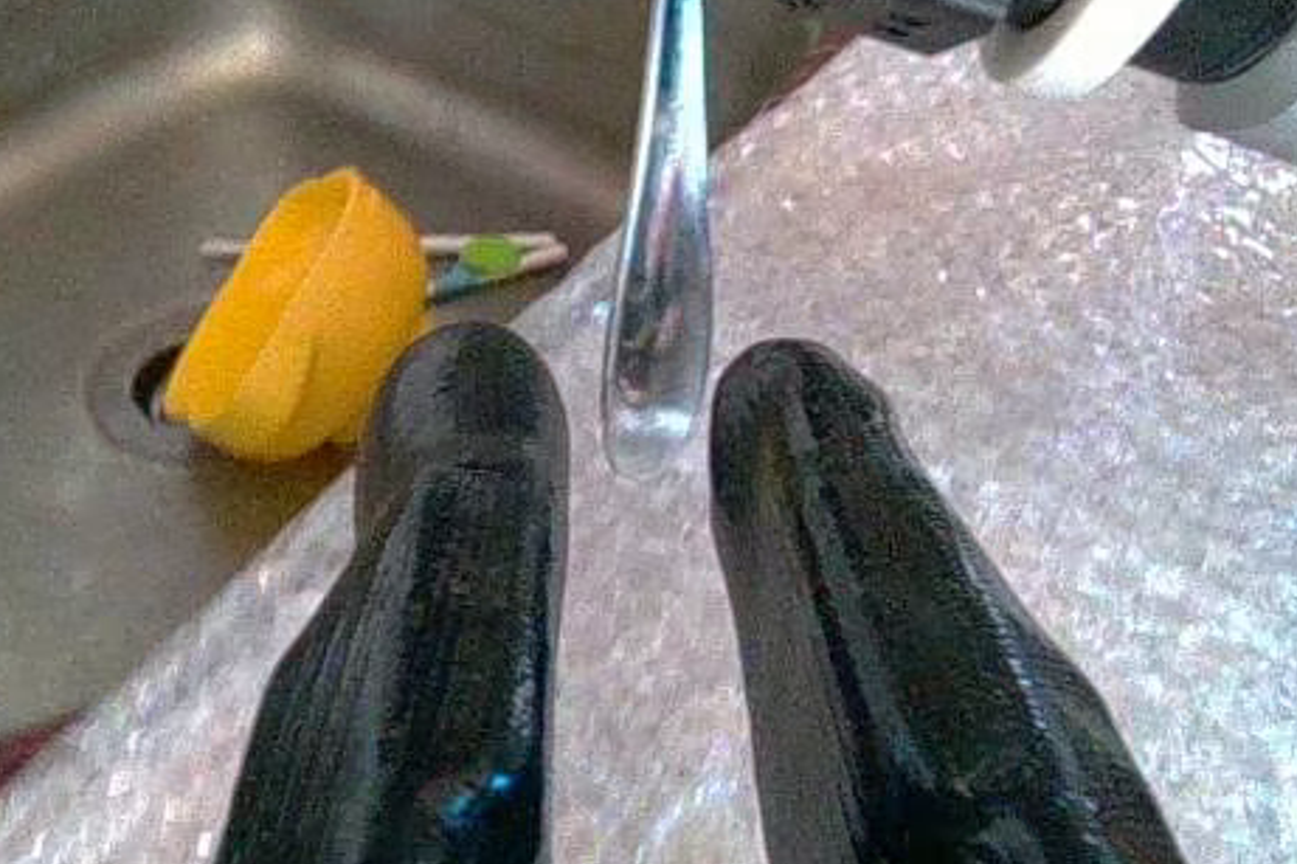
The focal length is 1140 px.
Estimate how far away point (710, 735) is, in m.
0.17
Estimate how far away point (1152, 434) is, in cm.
22.1
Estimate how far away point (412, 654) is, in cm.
6.4
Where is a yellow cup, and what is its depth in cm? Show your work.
Position in the image: (282, 367)
Endpoints: (233, 452), (387, 197)
Size in the image = √((387 − 233)² + (452 − 197)²) = 298 px
Physical size ≈ 10.3 cm
Depth = focal length × physical size ÷ size in the image = 1140 × 10.3 ÷ 298 = 39.4 cm
